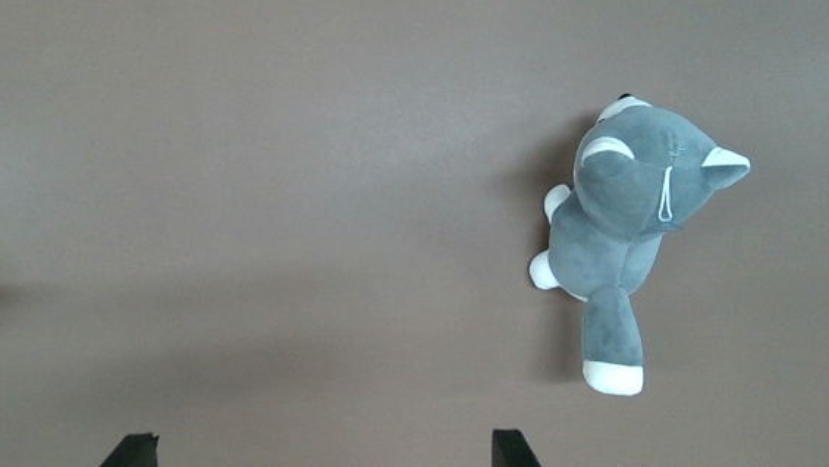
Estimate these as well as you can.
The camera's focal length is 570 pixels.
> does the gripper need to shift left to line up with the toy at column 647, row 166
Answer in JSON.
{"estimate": false}
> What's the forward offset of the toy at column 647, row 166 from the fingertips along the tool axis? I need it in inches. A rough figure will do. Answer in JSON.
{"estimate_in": 12}
